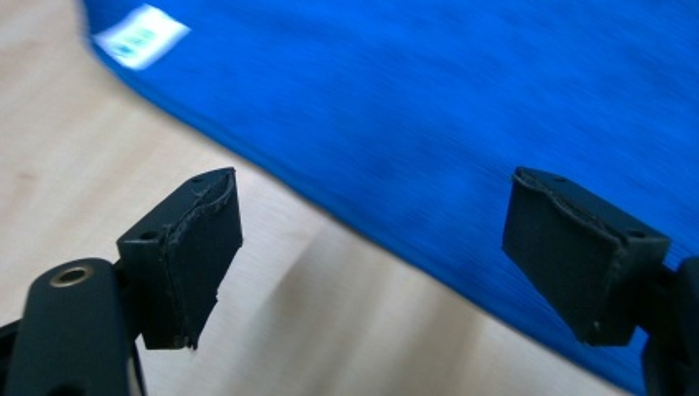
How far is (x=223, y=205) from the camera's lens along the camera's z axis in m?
0.090

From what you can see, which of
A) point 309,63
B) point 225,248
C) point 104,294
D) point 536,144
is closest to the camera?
point 104,294

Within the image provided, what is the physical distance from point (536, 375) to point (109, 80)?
19.9cm

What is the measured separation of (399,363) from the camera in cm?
10.5

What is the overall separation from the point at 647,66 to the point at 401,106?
101 millimetres

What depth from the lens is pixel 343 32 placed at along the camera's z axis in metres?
0.160

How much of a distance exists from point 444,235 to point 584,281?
0.049 m

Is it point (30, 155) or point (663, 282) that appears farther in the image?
point (30, 155)

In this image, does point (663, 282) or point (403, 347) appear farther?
point (403, 347)

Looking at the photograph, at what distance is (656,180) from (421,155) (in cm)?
8.2

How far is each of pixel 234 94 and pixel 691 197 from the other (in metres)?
0.171

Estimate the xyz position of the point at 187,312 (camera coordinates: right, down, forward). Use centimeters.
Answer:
(-3.3, 2.3, 7.2)

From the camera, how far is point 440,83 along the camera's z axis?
0.145 m

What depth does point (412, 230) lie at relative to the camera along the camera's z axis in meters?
0.121

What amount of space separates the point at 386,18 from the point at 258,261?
0.121m

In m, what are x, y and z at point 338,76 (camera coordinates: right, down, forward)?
(-0.004, -0.051, 0.149)

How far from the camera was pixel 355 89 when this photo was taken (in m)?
0.146

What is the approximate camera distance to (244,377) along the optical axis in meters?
0.106

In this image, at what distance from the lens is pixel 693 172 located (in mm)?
124

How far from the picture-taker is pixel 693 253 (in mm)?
113

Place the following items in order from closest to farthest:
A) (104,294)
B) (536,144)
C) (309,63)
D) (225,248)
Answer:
1. (104,294)
2. (225,248)
3. (536,144)
4. (309,63)

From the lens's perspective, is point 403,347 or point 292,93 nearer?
point 403,347

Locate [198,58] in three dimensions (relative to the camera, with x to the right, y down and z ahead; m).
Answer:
(-0.066, -0.061, 0.157)
